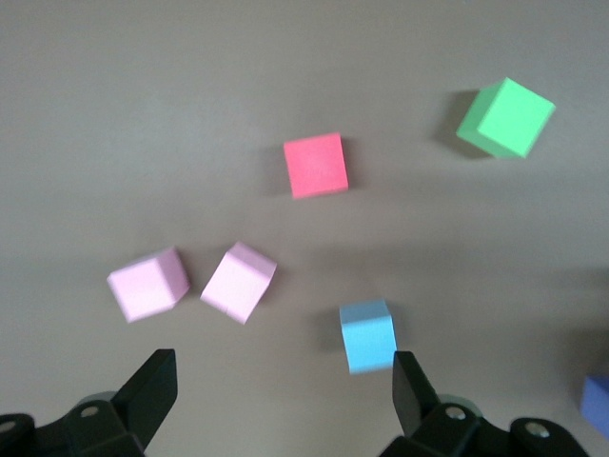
Q: If the image were flipped so that left becomes right, which side of the red block at (x=315, y=164) would the green block at (x=503, y=117) be on, left or right?
A: Left.
Q: If the green block at (x=503, y=117) were exchanged with the blue block at (x=367, y=335), would the green block at (x=503, y=117) have to travel rightward in the camera's view?
A: No.
Q: If y increases upward from the bottom of the image, is the y of the blue block at (x=367, y=335) minus the y of the red block at (x=315, y=164) negative or positive?
A: Negative.
